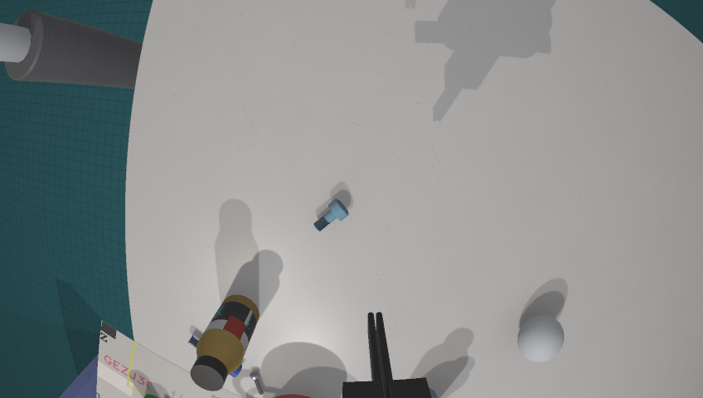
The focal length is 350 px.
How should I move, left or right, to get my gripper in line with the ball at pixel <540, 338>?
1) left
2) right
2)
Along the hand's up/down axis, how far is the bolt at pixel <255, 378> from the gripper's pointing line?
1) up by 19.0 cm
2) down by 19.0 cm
2)
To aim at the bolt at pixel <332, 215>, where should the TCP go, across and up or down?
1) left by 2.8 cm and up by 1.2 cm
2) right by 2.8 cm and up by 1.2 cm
1)
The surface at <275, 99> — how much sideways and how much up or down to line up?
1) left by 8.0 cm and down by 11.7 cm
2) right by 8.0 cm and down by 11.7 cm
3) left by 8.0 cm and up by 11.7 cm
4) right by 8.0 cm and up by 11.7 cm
3)
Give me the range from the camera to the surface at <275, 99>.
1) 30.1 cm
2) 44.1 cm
1)
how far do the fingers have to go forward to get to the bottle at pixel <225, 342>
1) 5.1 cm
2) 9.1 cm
2)
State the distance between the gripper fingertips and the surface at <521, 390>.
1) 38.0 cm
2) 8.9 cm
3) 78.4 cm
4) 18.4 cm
1)
